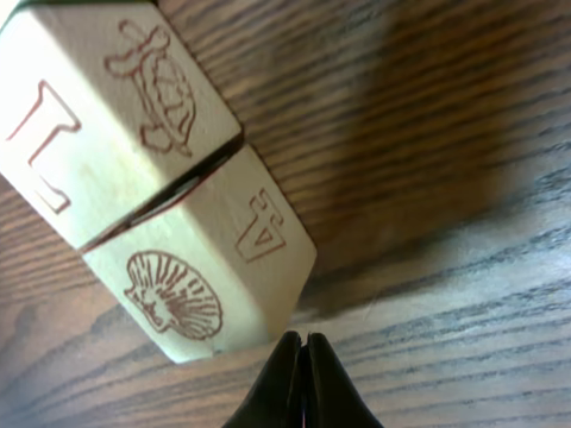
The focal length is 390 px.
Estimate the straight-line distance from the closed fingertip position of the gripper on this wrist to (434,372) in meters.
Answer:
0.038

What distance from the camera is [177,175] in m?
0.063

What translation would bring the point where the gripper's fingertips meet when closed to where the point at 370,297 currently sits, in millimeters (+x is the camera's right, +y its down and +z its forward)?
(18, -13, 2)

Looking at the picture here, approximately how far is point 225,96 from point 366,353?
3.02 inches

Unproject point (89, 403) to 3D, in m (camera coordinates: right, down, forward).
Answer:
(-0.088, 0.085, 0.176)

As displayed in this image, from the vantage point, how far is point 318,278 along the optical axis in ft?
0.325

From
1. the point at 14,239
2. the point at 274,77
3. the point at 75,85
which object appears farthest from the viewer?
the point at 14,239

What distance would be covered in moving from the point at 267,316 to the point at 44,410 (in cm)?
18.8

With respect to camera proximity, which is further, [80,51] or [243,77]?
[243,77]

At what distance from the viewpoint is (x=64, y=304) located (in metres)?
0.142

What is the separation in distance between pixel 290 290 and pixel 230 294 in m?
0.015

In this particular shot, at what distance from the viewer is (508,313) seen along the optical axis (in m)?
0.086

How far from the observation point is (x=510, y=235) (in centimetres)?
7.7

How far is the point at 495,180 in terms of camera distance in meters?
0.073

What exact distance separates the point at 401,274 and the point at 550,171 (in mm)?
37

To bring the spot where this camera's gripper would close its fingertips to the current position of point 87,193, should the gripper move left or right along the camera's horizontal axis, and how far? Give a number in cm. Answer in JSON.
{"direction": "left", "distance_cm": 3.7}

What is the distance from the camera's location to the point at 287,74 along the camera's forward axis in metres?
0.076

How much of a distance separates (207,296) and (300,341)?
0.029m

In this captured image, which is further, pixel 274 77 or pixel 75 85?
pixel 274 77

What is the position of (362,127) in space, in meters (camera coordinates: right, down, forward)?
(0.015, -0.017, 0.076)

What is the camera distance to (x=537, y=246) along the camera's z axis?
76 millimetres

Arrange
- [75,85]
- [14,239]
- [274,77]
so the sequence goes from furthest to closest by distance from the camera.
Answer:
[14,239]
[274,77]
[75,85]

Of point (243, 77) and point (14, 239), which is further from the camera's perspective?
point (14, 239)

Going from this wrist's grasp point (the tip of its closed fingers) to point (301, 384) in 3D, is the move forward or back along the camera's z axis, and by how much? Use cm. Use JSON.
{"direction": "back", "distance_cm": 1.8}

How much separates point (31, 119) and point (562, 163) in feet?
0.298

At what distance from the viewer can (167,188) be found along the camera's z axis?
6.3cm

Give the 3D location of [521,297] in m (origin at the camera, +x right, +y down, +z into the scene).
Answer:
(0.052, 0.019, 0.083)
